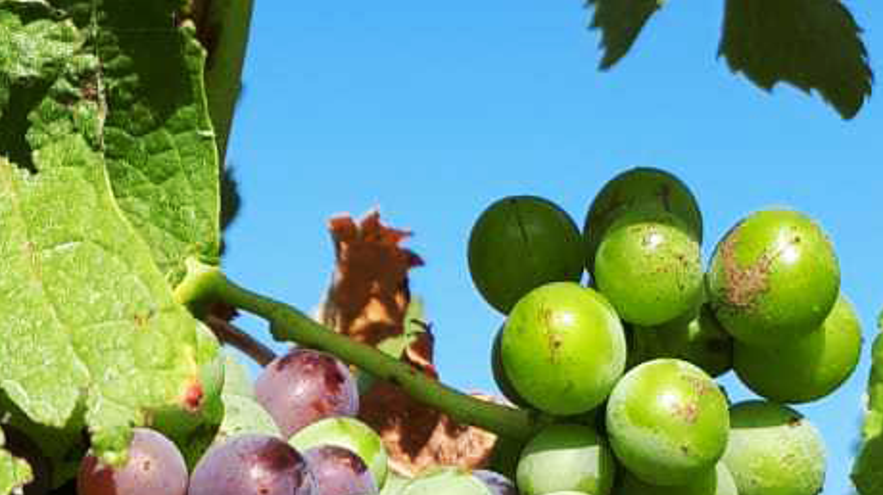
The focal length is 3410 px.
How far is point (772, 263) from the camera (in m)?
0.290
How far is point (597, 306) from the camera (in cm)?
29.2
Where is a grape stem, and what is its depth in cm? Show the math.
Pixel: (350, 353)
Edges: (185, 277), (532, 432)
Apparent size = sqrt((532 - 185)^2 + (432 - 277)^2) = 380 px
Physical size: about 3.4 cm
Distance from the camera = focal length * physical size / apparent size = 3410 * 3.4 / 380 = 30.5 cm
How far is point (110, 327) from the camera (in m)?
0.266
